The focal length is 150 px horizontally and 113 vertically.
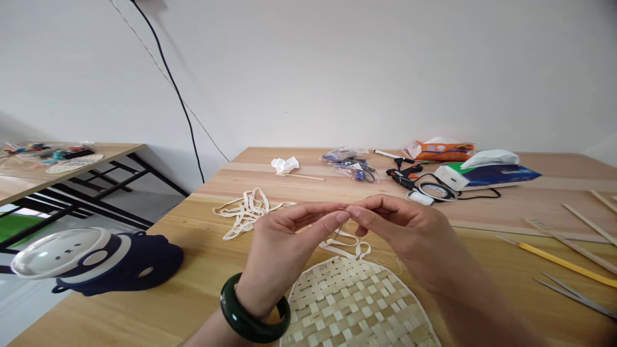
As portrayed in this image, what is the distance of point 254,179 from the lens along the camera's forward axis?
53.4 cm

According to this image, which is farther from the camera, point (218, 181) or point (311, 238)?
point (218, 181)

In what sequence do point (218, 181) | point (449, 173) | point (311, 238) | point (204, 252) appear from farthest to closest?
1. point (218, 181)
2. point (449, 173)
3. point (204, 252)
4. point (311, 238)

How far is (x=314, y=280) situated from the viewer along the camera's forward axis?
266 mm

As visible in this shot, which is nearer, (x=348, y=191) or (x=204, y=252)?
(x=204, y=252)

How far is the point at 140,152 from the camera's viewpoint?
3.315 feet

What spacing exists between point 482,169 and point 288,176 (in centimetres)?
54.4

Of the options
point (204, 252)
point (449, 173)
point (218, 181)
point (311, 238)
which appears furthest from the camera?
point (218, 181)

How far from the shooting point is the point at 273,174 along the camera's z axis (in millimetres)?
552

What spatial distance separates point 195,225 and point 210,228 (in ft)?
0.170

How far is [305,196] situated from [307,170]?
6.25 inches

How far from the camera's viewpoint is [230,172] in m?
0.587

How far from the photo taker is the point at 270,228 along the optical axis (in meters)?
0.140

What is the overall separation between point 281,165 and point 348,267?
404 mm

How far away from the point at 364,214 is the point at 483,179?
48.1cm

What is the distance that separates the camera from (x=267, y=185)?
0.496 metres

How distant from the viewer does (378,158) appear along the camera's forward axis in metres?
0.575

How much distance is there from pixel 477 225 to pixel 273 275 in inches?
18.53

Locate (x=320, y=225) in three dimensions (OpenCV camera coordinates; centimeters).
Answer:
(1.2, 6.1, 13.8)

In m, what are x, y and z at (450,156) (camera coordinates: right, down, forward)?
(0.489, -0.082, 0.520)

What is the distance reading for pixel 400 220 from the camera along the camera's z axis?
6.04 inches

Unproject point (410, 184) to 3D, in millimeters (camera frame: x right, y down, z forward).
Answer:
(289, 37, 426)
